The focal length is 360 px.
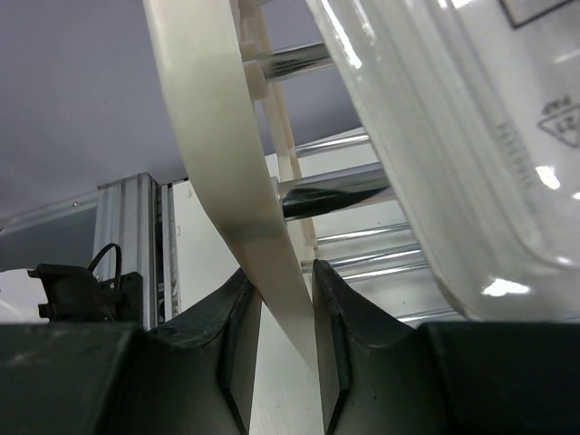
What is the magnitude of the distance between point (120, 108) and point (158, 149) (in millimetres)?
89

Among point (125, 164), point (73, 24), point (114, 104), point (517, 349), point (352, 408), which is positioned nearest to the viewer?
point (517, 349)

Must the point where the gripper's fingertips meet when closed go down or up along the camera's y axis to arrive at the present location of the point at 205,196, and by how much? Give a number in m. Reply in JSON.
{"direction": "up", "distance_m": 0.023}

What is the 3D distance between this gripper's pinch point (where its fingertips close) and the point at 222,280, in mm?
344

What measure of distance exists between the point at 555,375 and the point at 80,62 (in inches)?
21.30

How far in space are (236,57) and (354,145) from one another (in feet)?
1.641

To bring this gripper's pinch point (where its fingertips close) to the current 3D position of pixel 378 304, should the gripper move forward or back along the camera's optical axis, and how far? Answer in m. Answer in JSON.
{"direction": "forward", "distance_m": 0.271}

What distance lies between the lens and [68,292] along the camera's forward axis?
0.348 meters

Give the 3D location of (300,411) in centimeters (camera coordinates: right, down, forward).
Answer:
(1.3, 20.6, 37.3)

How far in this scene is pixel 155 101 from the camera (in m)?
0.510

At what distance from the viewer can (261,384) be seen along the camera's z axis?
39.6cm

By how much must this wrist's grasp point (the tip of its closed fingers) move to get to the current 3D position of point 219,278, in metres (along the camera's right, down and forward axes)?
(-0.088, 0.065, 0.328)

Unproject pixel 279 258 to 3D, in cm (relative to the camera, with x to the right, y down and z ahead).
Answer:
(-0.2, 1.2, 9.8)

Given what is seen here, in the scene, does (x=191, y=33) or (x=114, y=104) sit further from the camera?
(x=114, y=104)

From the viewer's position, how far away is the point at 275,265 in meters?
0.101

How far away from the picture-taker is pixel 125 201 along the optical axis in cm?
58.6

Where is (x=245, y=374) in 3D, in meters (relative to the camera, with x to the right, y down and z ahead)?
(-0.012, 0.044, 0.099)

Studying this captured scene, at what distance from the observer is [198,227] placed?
532mm

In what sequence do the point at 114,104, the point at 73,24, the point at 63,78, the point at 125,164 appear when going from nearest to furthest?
the point at 73,24
the point at 63,78
the point at 114,104
the point at 125,164

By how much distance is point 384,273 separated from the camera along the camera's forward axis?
439 mm

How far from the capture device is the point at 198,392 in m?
0.057

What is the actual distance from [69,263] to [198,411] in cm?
58.1

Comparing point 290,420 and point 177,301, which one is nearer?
point 290,420

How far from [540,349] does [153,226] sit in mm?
579

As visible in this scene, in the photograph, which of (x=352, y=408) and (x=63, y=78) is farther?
(x=63, y=78)

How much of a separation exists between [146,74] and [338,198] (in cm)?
47.4

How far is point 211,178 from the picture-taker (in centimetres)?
7.4
